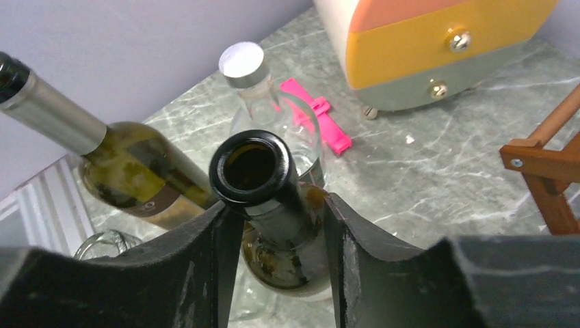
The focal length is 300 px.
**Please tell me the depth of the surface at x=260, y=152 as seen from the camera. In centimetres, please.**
Its depth is about 10.8 cm.

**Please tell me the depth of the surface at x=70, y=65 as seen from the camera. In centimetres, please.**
Its depth is about 41.0 cm.

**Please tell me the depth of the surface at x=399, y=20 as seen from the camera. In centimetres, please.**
Its depth is about 27.6 cm.

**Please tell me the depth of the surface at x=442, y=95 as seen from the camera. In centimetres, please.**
Its depth is about 37.0 cm.

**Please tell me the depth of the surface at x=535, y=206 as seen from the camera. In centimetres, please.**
Its depth is about 35.0 cm.

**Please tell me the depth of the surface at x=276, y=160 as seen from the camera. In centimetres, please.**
Its depth is about 10.3 cm.

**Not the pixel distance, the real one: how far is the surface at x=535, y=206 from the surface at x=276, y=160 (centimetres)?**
My estimate is 38.7 cm.

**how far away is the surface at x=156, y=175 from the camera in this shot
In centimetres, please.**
It's roughly 24.1 cm from the lens.

